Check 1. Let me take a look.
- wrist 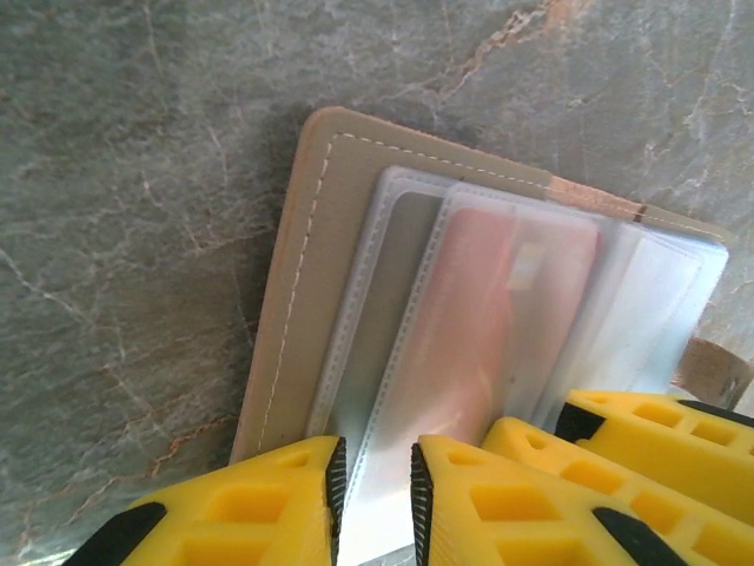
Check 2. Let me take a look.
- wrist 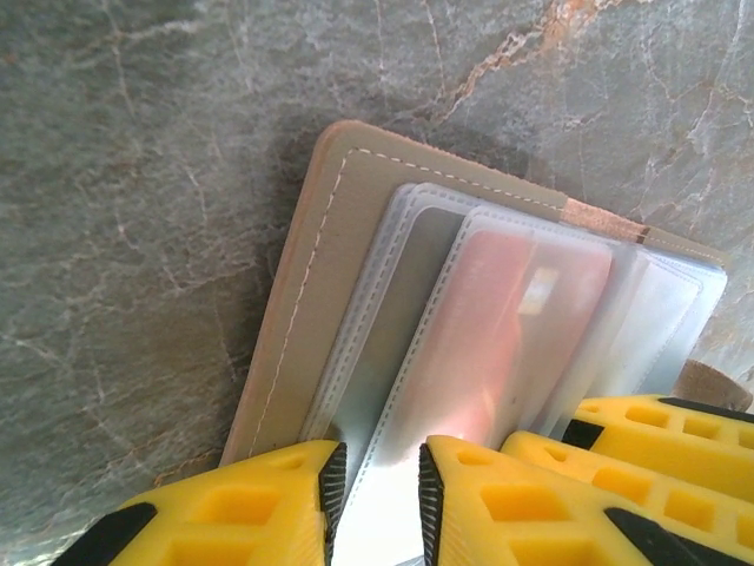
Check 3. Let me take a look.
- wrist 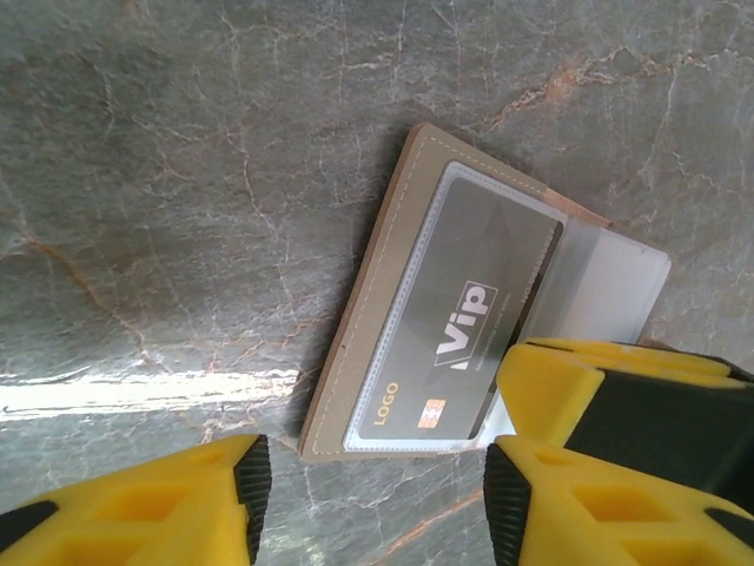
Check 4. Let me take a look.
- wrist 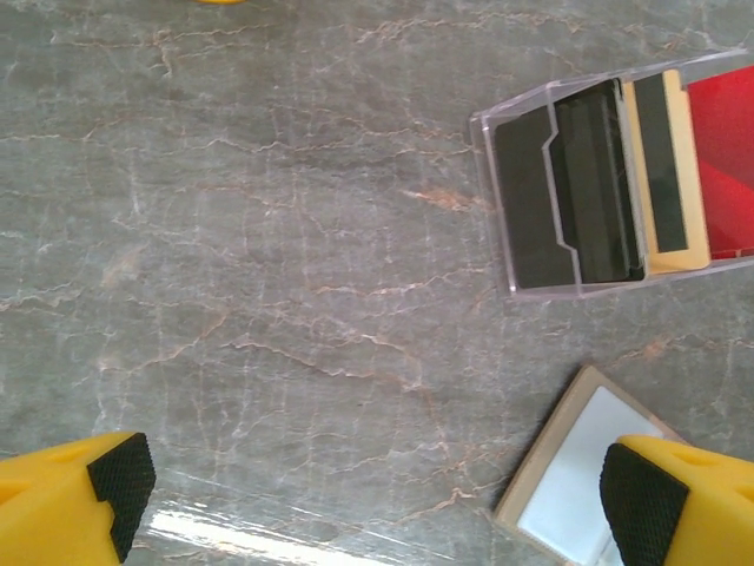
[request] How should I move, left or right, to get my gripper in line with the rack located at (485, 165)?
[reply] right
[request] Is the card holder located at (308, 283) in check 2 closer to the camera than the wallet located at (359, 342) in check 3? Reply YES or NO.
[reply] YES
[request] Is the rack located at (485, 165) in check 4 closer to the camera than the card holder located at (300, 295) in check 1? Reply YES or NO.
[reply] NO
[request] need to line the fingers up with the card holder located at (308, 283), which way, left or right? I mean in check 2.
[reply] left
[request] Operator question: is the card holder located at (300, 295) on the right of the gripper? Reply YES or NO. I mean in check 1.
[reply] NO
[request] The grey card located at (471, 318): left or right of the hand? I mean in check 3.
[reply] right
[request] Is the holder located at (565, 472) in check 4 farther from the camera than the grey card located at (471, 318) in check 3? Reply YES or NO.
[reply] YES
